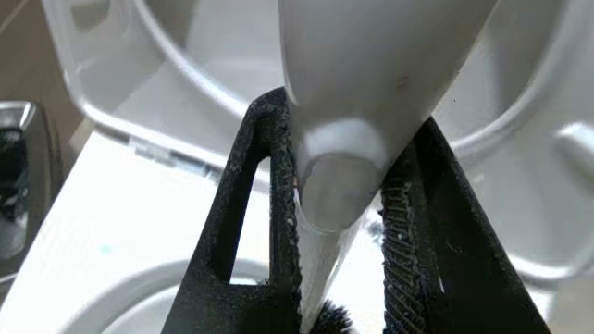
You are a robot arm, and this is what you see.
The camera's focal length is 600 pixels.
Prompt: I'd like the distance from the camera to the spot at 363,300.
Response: 450 millimetres

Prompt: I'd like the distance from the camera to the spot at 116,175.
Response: 509 millimetres

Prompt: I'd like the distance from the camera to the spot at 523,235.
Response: 398 millimetres

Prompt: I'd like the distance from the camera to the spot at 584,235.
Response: 374 millimetres

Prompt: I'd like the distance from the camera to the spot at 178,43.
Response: 380 millimetres

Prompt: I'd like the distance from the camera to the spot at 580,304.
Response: 865 millimetres

